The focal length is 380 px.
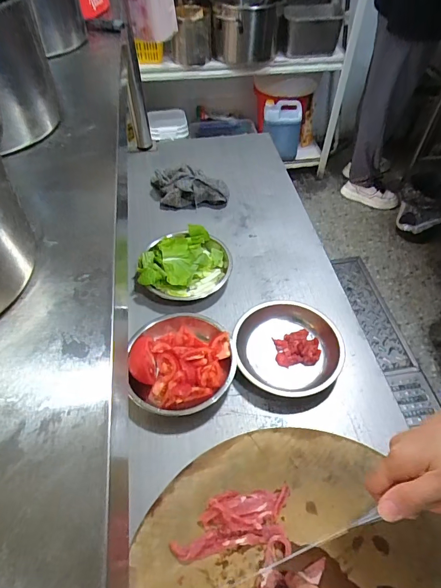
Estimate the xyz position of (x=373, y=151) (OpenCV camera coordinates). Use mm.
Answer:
(706, -656, 1741)

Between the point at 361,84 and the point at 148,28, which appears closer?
the point at 148,28

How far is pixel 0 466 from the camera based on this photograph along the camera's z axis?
169mm

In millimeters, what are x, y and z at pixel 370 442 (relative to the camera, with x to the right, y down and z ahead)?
(181, 180, 457)

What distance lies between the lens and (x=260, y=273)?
24.91 inches

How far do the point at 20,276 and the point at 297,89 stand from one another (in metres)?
1.807

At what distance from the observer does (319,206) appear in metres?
1.920

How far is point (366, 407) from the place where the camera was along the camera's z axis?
0.485 meters

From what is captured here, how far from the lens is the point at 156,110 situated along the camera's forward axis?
5.865 feet

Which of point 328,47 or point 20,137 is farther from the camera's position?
point 328,47

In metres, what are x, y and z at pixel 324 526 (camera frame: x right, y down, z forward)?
(0.102, 0.227, 0.370)

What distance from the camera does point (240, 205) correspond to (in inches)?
29.17

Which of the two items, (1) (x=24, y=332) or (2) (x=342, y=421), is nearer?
(1) (x=24, y=332)

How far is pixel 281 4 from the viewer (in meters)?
1.445

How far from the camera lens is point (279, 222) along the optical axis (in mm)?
715

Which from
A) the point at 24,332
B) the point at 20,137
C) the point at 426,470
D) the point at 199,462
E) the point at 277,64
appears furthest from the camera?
the point at 277,64

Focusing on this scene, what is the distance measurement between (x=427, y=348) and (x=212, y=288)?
1139 mm

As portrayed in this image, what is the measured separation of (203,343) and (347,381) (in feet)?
0.662

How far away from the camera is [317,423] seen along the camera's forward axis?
473mm

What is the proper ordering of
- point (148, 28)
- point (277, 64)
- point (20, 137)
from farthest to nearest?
1. point (277, 64)
2. point (148, 28)
3. point (20, 137)

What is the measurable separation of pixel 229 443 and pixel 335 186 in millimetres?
1795

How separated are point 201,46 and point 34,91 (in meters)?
1.578

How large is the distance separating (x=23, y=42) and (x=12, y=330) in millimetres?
239
